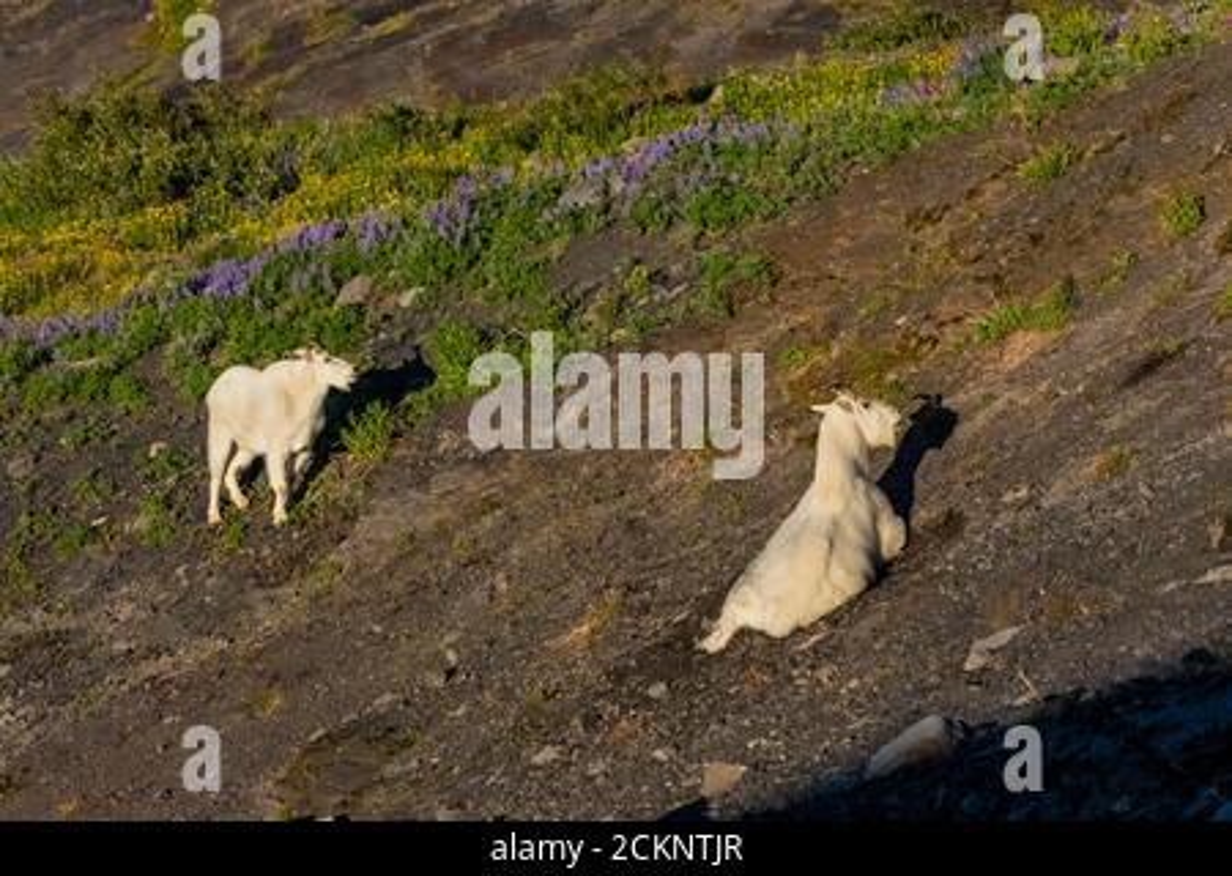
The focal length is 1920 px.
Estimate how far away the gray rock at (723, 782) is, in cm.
1469.5
